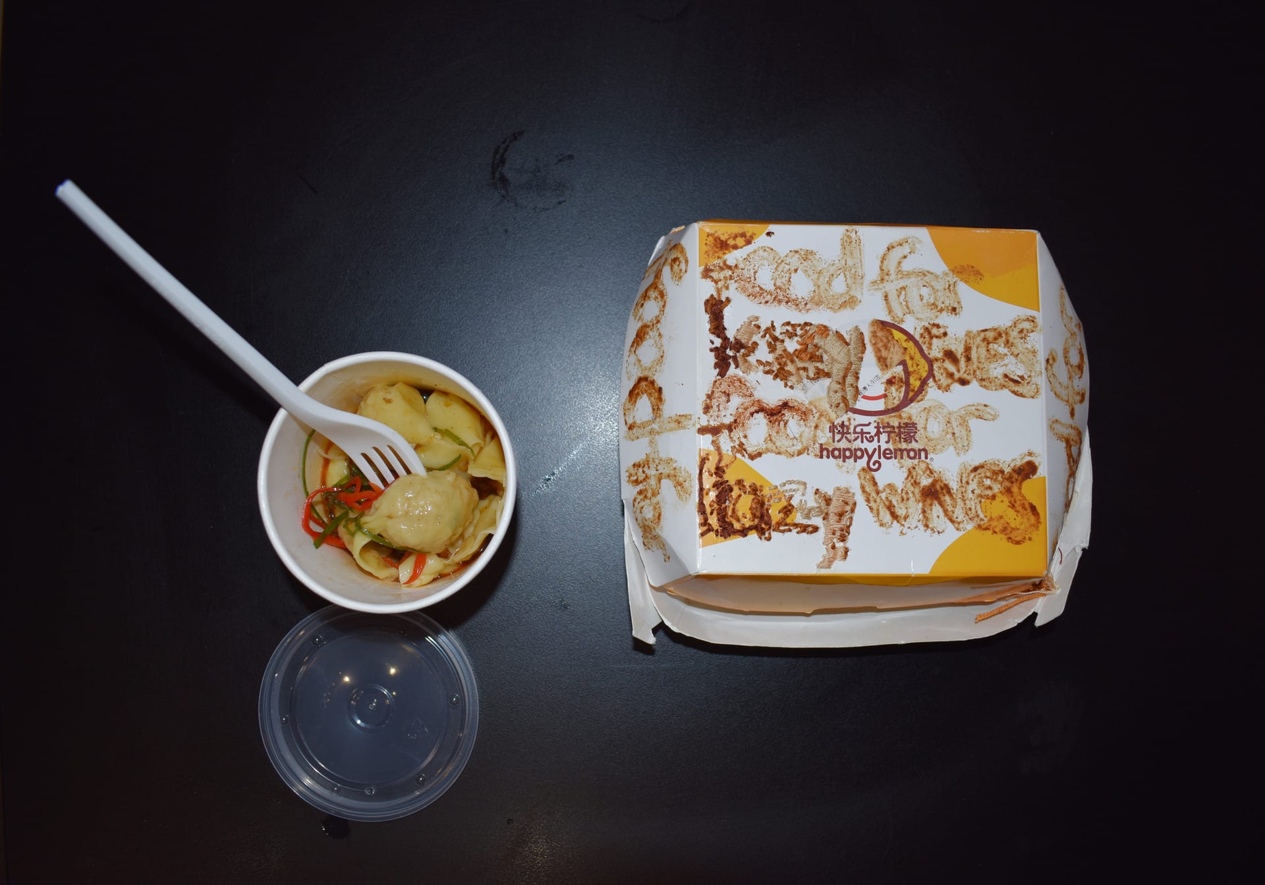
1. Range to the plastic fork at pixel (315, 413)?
The camera is 354 mm from the plastic fork at pixel (315, 413).
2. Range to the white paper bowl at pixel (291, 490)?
The camera is 374 mm from the white paper bowl at pixel (291, 490).
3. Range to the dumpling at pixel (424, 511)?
The camera is 360 mm from the dumpling at pixel (424, 511).
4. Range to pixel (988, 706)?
The camera is 454 mm from pixel (988, 706).
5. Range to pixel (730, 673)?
The camera is 452 mm from pixel (730, 673).
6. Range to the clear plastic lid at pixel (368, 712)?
The camera is 459 mm from the clear plastic lid at pixel (368, 712).
